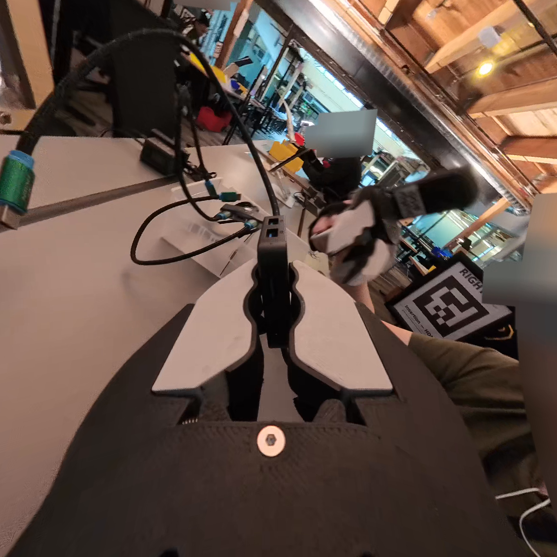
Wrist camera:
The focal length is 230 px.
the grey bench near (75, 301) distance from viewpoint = 0.28m
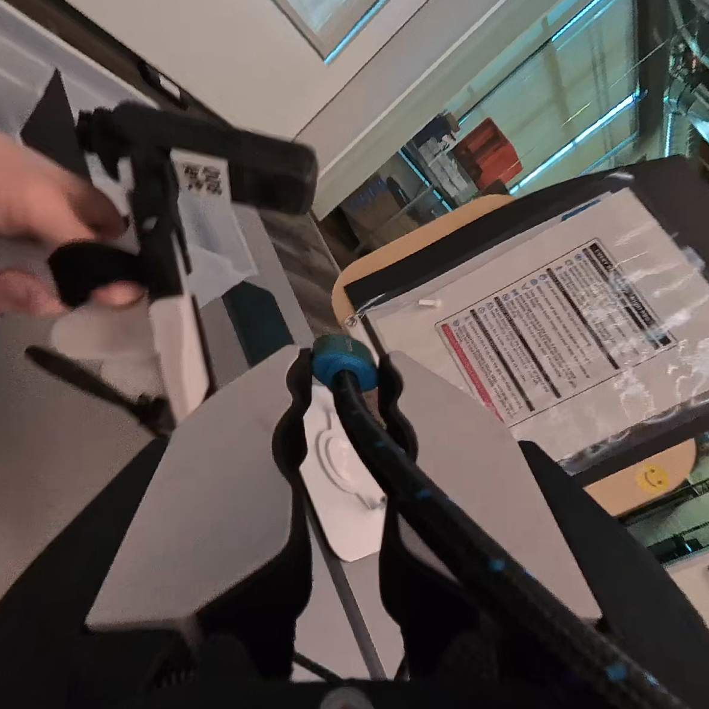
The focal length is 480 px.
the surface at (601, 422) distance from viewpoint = 0.43m
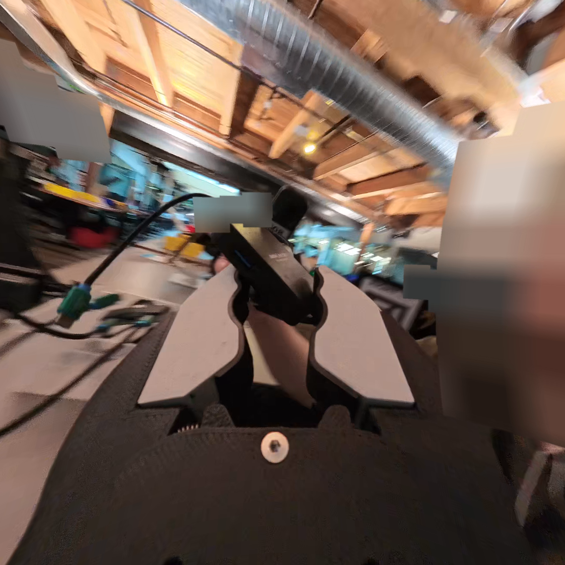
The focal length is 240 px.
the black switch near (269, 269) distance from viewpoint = 0.11m
